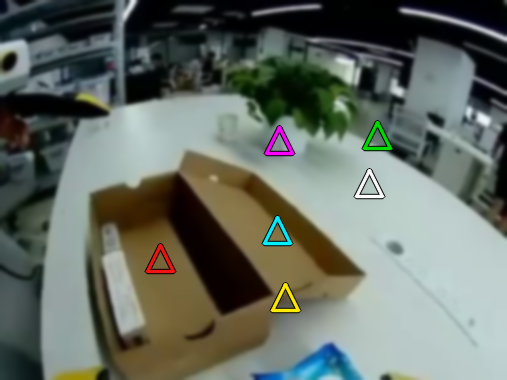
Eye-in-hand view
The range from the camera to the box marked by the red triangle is 366 mm.
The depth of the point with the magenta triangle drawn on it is 768 mm.
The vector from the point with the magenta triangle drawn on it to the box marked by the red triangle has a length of 519 mm.
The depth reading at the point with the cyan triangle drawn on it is 424 mm.
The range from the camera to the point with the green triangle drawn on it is 4194 mm.
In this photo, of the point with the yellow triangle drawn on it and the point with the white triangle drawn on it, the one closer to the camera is the point with the yellow triangle drawn on it.
